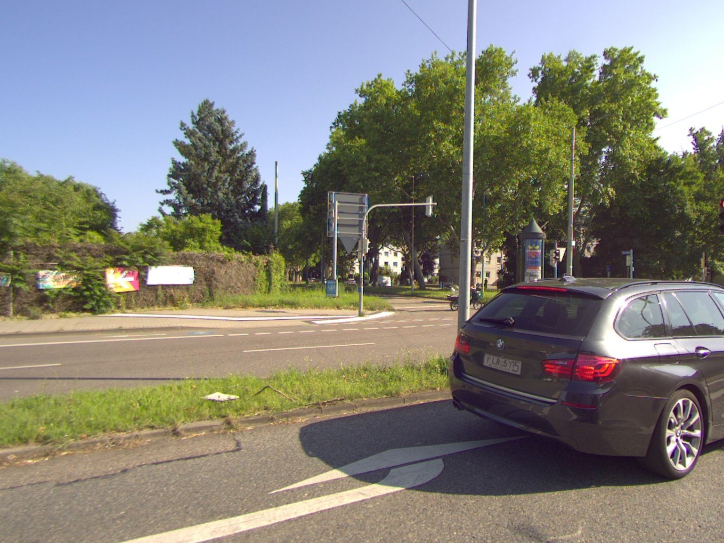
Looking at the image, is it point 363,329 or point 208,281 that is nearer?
point 363,329

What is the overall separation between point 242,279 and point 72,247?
8.09m

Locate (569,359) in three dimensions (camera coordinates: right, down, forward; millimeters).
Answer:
(1446, 591, 3149)

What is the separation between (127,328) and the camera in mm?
12981

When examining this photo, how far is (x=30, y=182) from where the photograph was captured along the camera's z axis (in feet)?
119

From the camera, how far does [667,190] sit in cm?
4285

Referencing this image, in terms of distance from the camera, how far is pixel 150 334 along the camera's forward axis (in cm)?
1151

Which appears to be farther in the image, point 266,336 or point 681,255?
point 681,255

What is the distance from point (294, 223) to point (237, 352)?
228ft

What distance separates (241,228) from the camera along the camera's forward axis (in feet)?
113

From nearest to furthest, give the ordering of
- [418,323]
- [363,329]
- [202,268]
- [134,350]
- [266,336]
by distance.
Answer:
[134,350]
[266,336]
[363,329]
[418,323]
[202,268]

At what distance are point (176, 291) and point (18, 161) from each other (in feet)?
106

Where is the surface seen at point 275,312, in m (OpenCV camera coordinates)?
(-3.25, 1.52, 17.89)

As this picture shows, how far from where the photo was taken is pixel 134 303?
17.9m

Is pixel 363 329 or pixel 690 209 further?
pixel 690 209

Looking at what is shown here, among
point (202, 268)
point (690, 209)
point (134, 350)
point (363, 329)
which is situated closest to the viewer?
point (134, 350)

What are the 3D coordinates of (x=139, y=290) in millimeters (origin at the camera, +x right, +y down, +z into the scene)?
(-8437, 698, 18218)

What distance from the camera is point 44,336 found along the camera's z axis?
35.7 feet

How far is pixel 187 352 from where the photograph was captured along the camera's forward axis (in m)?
8.63

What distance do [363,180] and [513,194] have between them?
11363 mm

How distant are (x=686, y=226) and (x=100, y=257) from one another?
49.0 metres

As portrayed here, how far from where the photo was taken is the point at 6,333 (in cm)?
1182

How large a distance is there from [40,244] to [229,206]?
2109 centimetres
